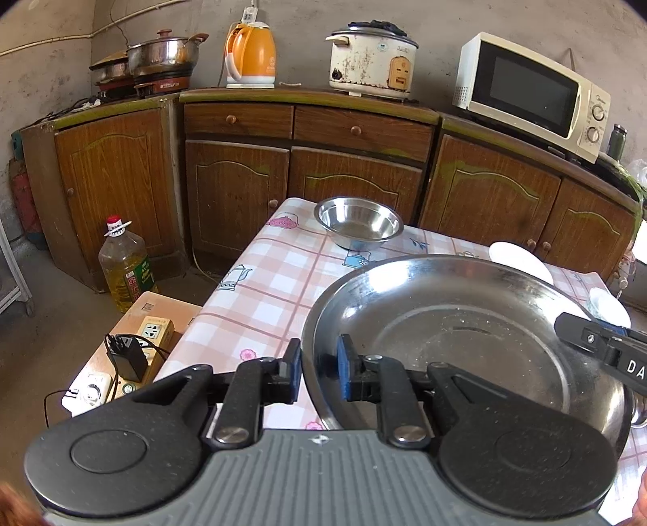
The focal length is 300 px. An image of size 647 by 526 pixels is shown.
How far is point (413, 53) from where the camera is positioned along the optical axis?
701 mm

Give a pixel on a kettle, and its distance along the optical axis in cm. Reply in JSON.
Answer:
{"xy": [252, 57], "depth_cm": 73.1}

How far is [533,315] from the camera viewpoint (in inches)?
7.28

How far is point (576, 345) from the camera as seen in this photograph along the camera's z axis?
5.93 inches

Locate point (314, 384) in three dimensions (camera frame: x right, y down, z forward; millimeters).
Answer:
(-3, 47, 128)

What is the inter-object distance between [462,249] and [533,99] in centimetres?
50.4

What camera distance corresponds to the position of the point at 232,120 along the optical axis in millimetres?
744

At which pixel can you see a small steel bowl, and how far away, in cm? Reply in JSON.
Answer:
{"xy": [359, 223], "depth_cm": 58.8}

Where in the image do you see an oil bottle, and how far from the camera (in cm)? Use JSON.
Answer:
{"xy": [125, 267], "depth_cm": 79.1}

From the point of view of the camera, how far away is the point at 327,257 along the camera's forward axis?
1.689 ft

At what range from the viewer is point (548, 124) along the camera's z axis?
1.905 feet

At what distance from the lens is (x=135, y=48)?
26.07 inches

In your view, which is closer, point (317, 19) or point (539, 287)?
point (539, 287)

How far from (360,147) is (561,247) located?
66.4 cm

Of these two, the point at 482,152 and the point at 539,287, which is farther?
the point at 482,152

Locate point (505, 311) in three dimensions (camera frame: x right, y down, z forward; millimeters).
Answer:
(137, 26, 196)

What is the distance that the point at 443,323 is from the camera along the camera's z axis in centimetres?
19.6

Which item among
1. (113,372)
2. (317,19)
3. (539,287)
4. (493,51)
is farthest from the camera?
(317,19)

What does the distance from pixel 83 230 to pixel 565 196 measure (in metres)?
1.494

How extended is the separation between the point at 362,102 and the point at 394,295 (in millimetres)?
637
